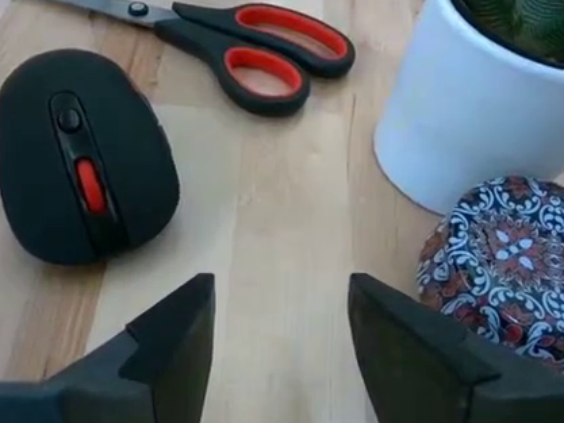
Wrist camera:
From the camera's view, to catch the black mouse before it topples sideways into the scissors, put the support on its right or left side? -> right
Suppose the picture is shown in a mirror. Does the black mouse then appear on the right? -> yes
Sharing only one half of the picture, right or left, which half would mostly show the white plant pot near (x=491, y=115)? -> right
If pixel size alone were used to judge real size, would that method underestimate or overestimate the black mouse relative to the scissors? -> overestimate
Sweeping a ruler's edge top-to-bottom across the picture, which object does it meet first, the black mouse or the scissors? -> the scissors
